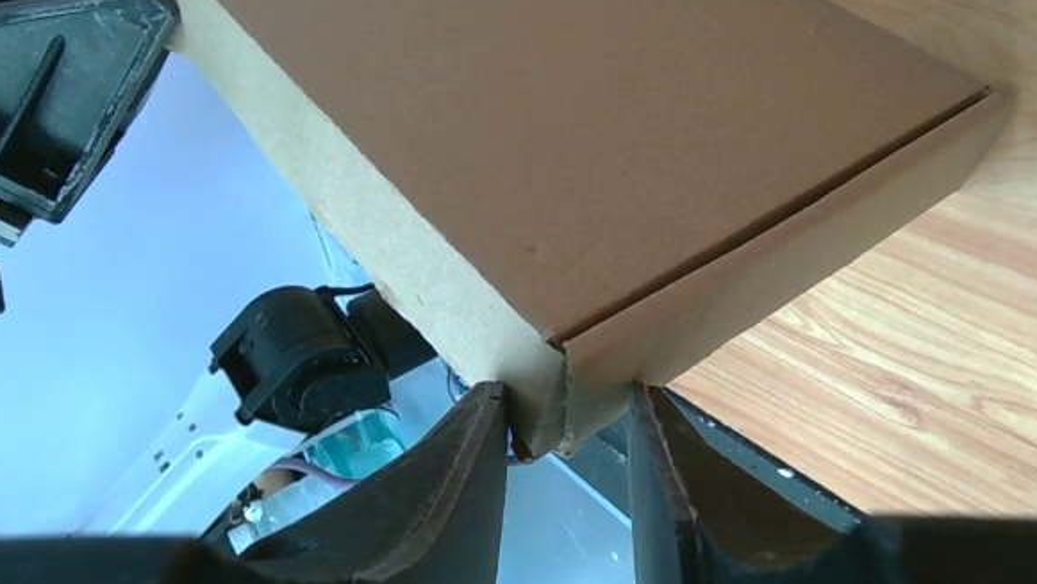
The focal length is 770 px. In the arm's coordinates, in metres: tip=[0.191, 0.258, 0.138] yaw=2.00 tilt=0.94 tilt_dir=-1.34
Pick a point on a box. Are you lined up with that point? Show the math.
Box: at (604, 138)
Spot straight below the gripper: (927, 182)
Error right in the picture ≈ -0.029 m
Error up in the picture ≈ 0.031 m
Picture right, in the arm's axes = (cos(yaw), sin(yaw)) = (cos(2.00), sin(2.00)) = (-0.416, 0.909)
Picture up, in the arm's axes = (-sin(yaw), cos(yaw)) = (-0.909, -0.416)
Move = error right × picture right + error up × picture up = -0.029 × (-0.416, 0.909) + 0.031 × (-0.909, -0.416) = (-0.016, -0.039) m
New position = tip + move = (0.191, 0.258) + (-0.016, -0.039) = (0.175, 0.219) m
Length of the move = √((-0.016)² + (-0.039)²) = 0.042 m
Lined up (within 0.02 m)? 0.042 ≥ 0.02, so no
